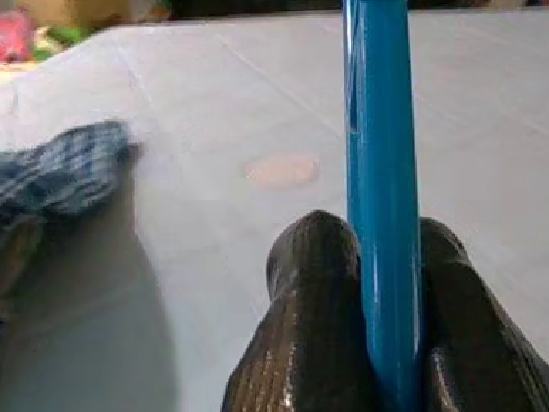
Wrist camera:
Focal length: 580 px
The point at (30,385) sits 23.6 cm from the camera.
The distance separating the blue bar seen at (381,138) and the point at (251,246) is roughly 23.1 cm.
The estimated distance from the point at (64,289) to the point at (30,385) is 6.3 cm.
